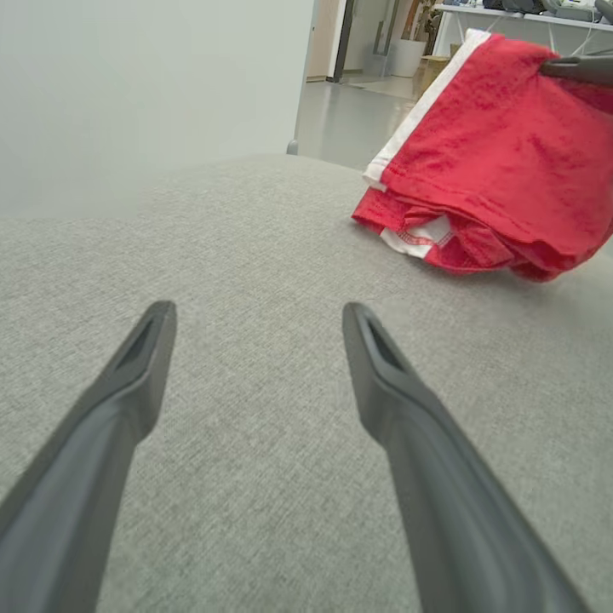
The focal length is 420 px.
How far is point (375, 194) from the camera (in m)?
0.316
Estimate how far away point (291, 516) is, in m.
0.131
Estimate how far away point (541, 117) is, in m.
0.271
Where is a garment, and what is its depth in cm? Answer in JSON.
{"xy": [524, 158], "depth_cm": 26.8}
